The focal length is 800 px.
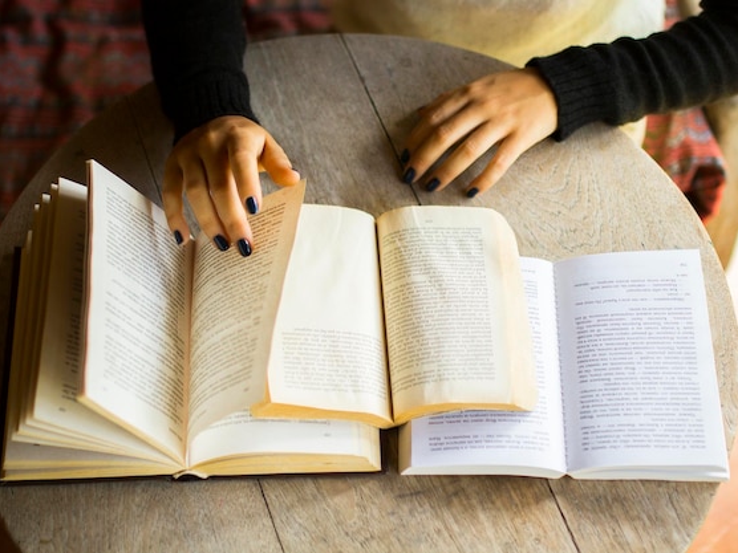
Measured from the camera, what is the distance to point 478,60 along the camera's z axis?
1009 mm

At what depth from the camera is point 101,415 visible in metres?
0.64

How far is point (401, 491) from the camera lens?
0.74 meters

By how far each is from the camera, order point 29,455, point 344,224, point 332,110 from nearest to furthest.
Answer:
point 29,455 < point 344,224 < point 332,110

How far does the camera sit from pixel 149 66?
4.57 ft

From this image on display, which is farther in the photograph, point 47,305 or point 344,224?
point 344,224

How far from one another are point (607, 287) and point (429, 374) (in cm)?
23

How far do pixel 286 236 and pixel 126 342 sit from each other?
0.16 metres

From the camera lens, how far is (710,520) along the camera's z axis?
1382 millimetres

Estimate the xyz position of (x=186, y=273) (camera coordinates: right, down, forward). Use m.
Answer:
(-0.17, 0.00, 0.76)

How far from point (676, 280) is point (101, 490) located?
594 millimetres

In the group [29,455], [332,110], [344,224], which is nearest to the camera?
[29,455]

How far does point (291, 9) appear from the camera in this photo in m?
1.51

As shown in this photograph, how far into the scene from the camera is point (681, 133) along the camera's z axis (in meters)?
1.31

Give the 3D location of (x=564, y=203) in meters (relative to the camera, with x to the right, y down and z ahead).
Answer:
(0.22, -0.08, 0.89)

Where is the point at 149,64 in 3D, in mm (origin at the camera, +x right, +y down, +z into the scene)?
(-384, -371, 1398)

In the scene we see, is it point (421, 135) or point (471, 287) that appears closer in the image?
point (471, 287)

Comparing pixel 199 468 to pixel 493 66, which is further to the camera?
pixel 493 66

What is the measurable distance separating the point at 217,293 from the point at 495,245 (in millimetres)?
271

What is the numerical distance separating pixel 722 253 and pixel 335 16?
2.42 feet

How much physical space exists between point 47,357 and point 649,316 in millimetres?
556

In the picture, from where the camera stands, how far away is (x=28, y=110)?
1302 millimetres

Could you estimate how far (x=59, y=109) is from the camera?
4.34 feet
